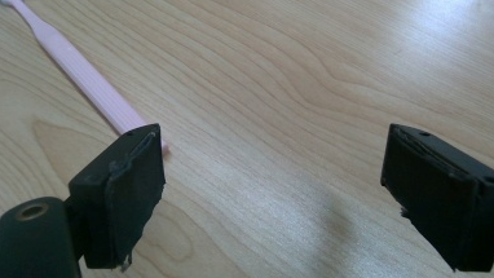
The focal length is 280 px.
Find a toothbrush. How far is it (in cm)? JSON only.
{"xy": [106, 98], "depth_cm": 14.7}
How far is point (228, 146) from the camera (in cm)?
13.6
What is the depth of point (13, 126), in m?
0.136
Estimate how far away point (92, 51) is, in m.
0.165
